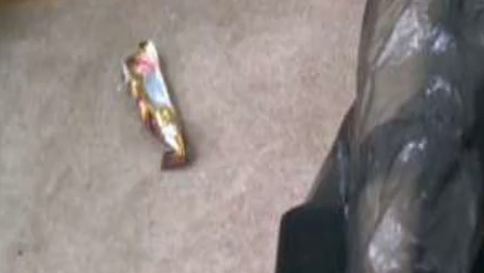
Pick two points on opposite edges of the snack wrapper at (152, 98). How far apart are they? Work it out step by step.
Physical size: about 18.0 cm
Opposite edges: (136, 50), (177, 169)
Apparent size = sqrt((177 - 136)^2 + (169 - 50)^2) = 126 px
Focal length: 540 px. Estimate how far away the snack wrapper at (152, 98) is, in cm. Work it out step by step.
Depth = focal length * physical size / apparent size = 540 * 18.0 / 126 = 77.1 cm
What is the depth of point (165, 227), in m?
0.679
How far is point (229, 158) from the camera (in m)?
0.731
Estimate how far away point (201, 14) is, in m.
0.915
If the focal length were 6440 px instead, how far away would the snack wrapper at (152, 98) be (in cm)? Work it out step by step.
Depth = focal length * physical size / apparent size = 6440 * 18.0 / 126 = 920.0 cm
